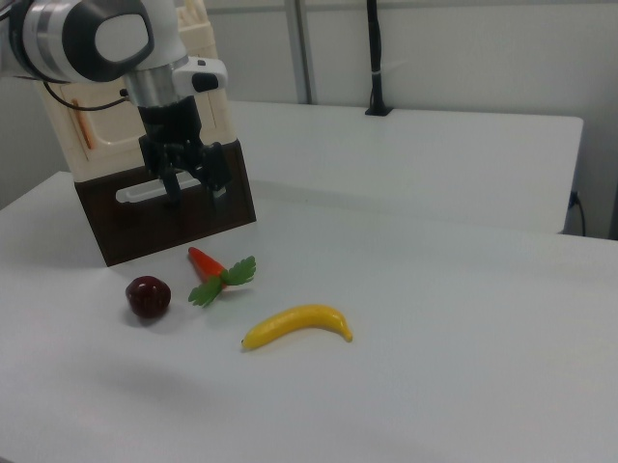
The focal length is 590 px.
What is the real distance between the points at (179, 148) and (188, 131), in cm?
3.6
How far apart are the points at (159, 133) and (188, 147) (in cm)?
4.2
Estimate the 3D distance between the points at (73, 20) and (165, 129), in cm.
18.5
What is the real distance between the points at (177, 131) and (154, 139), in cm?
3.6
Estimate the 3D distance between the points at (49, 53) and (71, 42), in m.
0.037
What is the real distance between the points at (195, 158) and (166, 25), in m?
0.176
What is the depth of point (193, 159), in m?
0.799
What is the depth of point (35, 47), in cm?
64.2
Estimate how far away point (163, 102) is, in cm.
73.9
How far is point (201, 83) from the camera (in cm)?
74.6
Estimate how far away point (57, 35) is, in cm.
61.6
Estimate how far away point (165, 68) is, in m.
0.720
